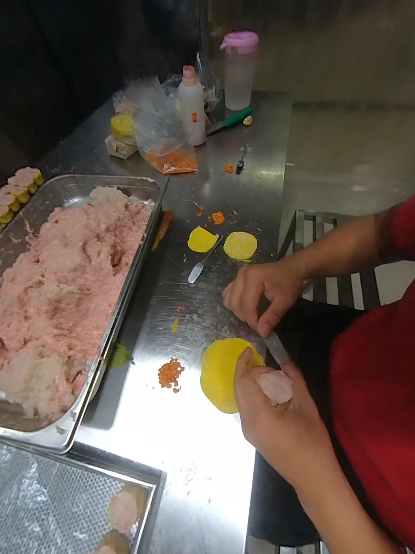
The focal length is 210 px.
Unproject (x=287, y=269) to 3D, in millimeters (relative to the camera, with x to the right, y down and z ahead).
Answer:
(111, -10, 286)

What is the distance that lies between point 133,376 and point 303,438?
0.261 metres

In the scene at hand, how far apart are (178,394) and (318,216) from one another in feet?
2.656

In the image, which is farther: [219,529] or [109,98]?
[109,98]

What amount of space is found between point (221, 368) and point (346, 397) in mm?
176

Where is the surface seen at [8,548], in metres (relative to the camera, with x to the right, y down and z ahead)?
(-0.245, 0.334, 0.253)

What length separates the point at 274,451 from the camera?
0.196 meters

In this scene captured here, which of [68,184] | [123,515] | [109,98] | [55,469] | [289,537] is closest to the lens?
[123,515]

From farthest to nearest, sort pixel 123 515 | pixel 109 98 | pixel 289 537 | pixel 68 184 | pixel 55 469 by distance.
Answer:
pixel 109 98 → pixel 68 184 → pixel 289 537 → pixel 55 469 → pixel 123 515

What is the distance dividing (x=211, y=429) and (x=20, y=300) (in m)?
0.373

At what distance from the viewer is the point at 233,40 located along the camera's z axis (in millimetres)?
629

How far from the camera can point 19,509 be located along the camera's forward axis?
26.8 centimetres

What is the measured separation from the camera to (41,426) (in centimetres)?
26.9

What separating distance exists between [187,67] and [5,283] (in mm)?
640

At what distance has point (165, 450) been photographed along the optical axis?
298 mm

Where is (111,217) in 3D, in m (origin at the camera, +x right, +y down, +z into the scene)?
(-0.195, -0.121, 0.419)

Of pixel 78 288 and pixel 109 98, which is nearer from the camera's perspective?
pixel 78 288

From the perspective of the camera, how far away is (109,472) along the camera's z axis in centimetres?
26.9

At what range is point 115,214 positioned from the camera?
16.67 inches

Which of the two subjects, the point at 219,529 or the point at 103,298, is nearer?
the point at 219,529

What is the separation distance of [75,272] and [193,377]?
0.872ft

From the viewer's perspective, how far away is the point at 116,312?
0.327m

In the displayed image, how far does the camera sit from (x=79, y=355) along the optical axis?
0.342 metres
